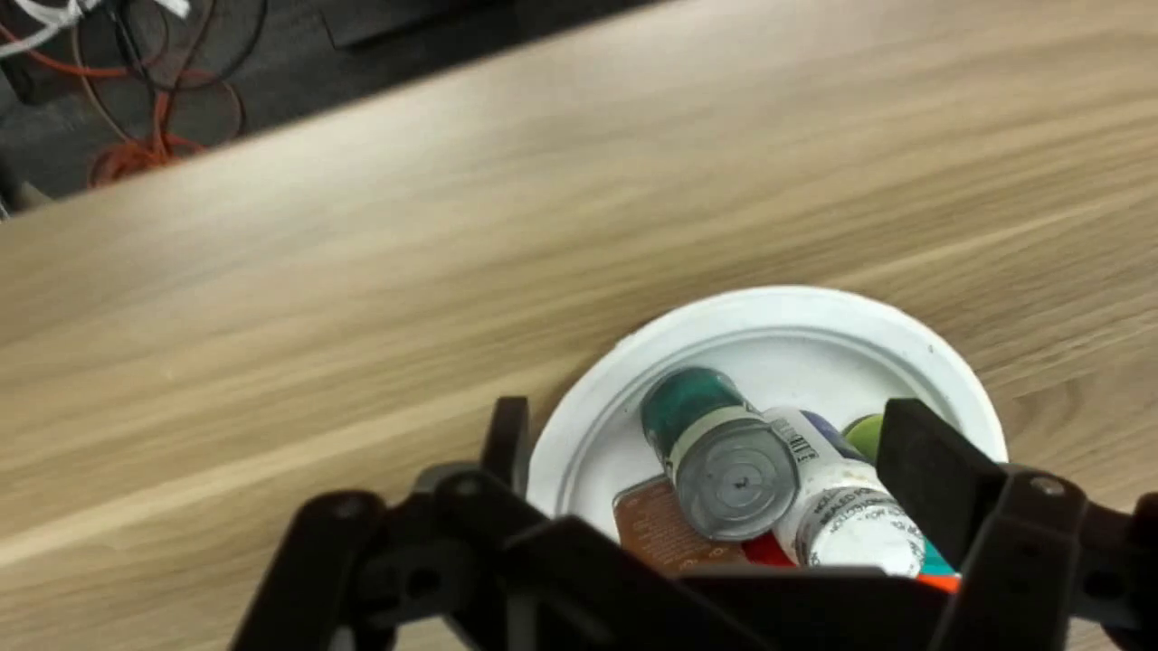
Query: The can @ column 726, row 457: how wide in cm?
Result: 3.6
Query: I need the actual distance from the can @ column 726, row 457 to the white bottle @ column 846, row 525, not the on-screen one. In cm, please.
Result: 4.0
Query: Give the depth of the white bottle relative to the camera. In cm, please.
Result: 19.8
